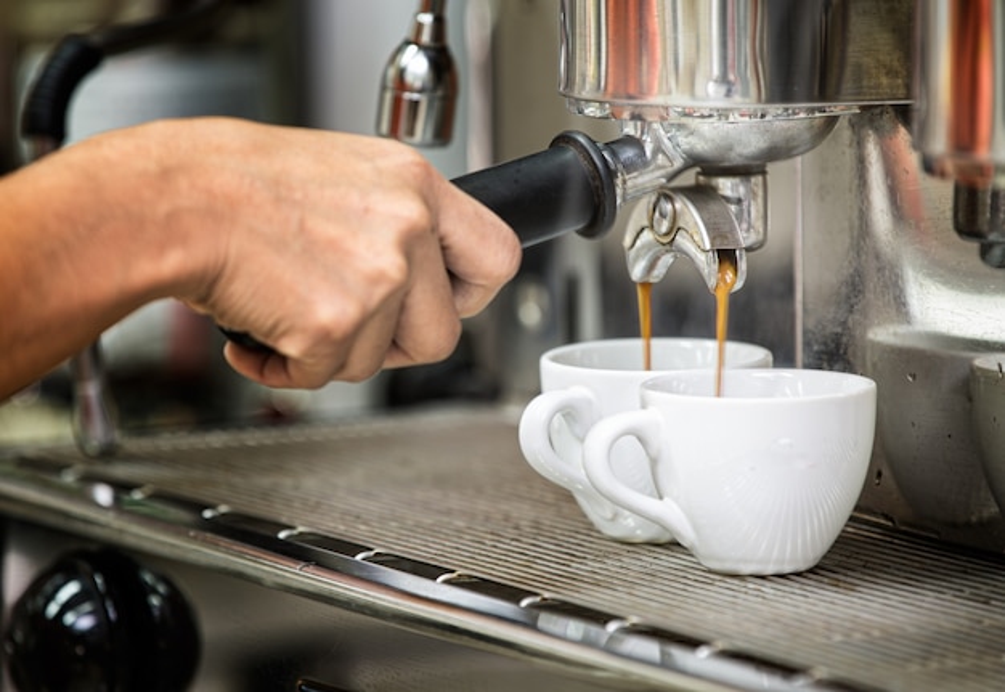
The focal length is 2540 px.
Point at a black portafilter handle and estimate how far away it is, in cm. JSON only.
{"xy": [546, 193], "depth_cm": 72.2}
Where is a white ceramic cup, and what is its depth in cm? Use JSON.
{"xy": [744, 463], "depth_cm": 69.7}
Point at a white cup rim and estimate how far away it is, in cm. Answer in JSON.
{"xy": [760, 373], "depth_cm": 74.9}
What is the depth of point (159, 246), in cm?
67.1
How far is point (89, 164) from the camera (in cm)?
67.5
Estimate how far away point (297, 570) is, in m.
0.74
